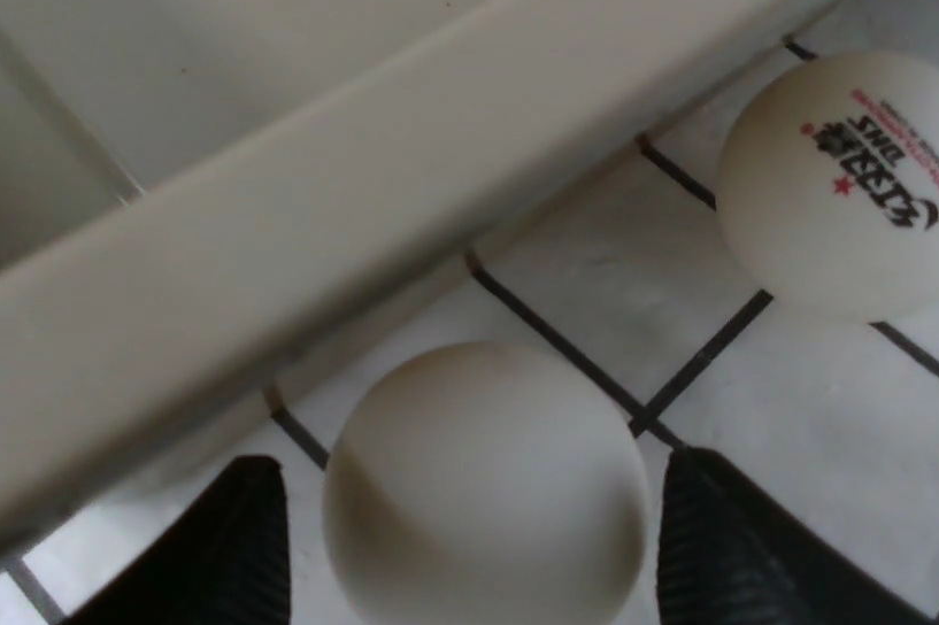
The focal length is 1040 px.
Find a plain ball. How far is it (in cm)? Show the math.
Pixel: (484, 486)
Opposite edges: (323, 497), (648, 497)
Size in pixels = 648 − 323 = 325 px
Physical size ≈ 3.6 cm
Distance = focal length × physical size ÷ size in pixels = 1040 × 3.6 ÷ 325 = 11.5 cm
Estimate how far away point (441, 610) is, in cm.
10.8
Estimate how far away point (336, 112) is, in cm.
7.3
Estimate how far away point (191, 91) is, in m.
0.18
